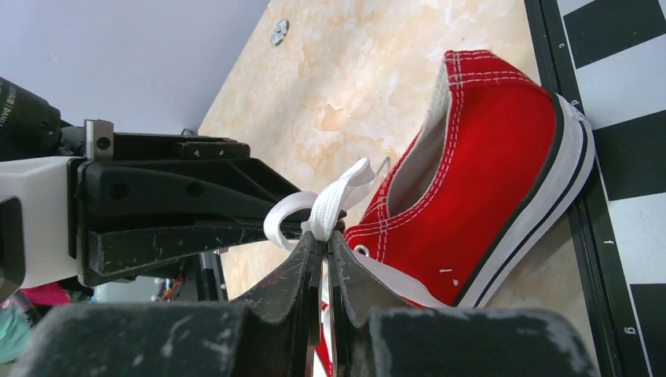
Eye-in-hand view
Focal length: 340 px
Operator: Looking at this photo, would you say pixel (140, 242) is nearer to the camera than pixel (371, 147)?
Robot: Yes
Operator: Looking at this photo, would you say pixel (395, 191) is nearer to the camera than pixel (302, 26)?
Robot: Yes
Operator: Looking at this photo, would you say pixel (1, 208) is nearer to the camera than pixel (210, 54)?
Robot: Yes
